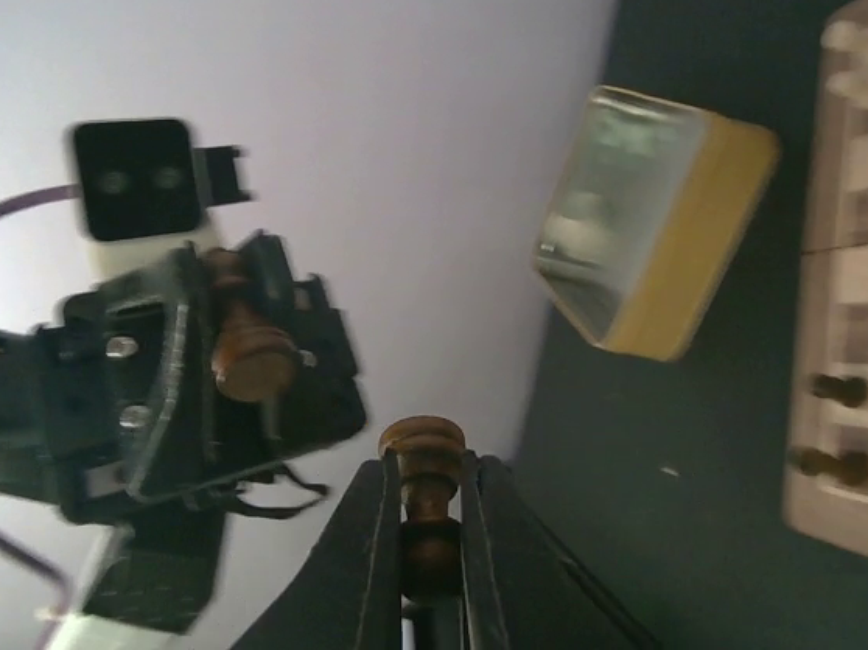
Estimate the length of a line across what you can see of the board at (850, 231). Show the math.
Physical size ≈ 28.5 cm
Edges: (850, 3), (850, 549)
Size in the image = 549 - 3 = 546 px
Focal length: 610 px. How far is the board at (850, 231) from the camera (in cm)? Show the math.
Distance from the camera = focal length × physical size / size in the image = 610 × 28.5 / 546 = 31.8 cm
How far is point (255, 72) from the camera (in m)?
0.666
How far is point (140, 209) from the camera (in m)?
0.210
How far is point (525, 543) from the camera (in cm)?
6.4
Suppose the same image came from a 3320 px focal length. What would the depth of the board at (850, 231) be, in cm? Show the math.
Distance from the camera = focal length × physical size / size in the image = 3320 × 28.5 / 546 = 173.3 cm
